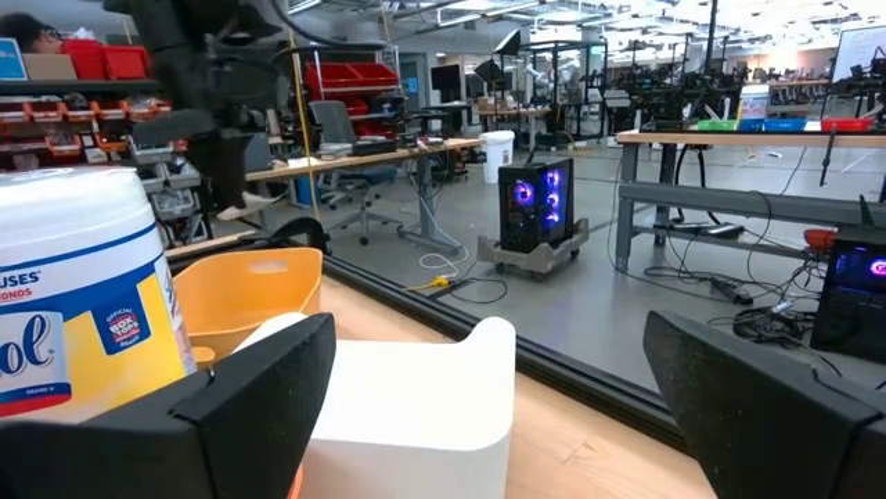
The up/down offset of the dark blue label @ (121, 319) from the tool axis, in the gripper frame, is 3 centimetres down.
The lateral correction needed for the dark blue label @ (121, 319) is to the left.
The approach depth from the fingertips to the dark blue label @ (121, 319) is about 5 centimetres.
